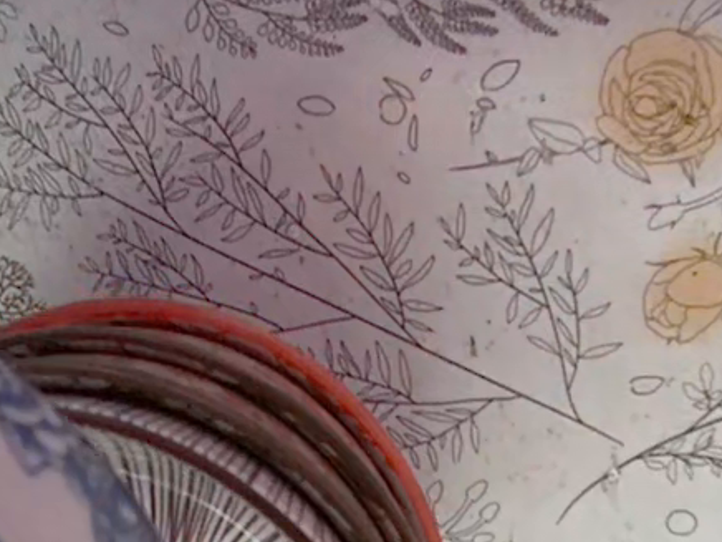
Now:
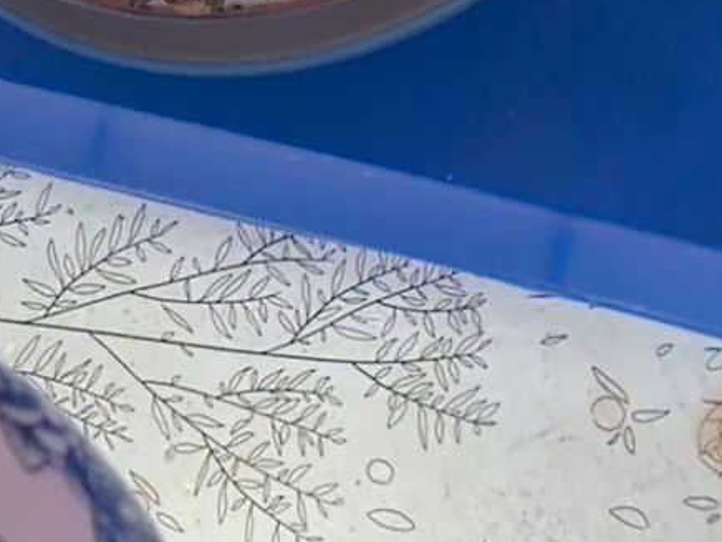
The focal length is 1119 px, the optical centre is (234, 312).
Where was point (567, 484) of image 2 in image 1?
out of view
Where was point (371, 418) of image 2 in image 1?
out of view
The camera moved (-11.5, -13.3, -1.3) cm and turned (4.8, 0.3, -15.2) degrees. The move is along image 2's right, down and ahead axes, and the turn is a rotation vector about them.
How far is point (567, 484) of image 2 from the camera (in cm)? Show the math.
Same point in image 1: out of view, so can't triangulate
Depth ≈ 26.7 cm
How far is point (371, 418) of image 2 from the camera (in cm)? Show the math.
Same point in image 1: out of view, so can't triangulate
Depth ≈ 27.3 cm
